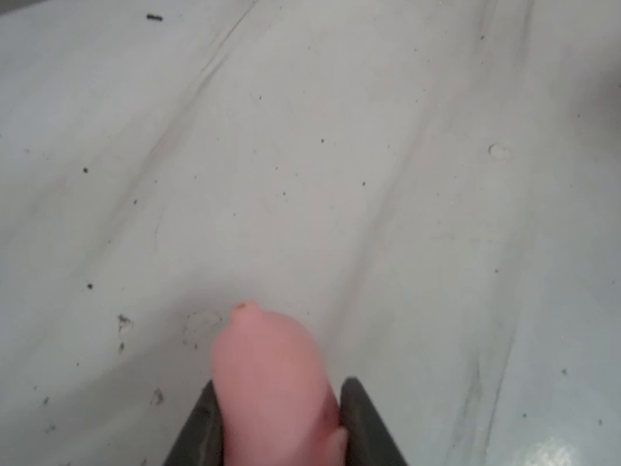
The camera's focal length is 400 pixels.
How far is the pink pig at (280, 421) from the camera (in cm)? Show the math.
True span ≈ 2.4 cm
Edges: (222, 420), (338, 423)
Span in pixels = √((338 − 222)² + (423 − 420)²) = 116 px
Depth = focal length × true span ÷ span in pixels = 400 × 2.4 ÷ 116 = 8.3 cm
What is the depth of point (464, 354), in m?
0.133
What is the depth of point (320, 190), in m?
0.155
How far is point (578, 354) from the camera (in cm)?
13.5
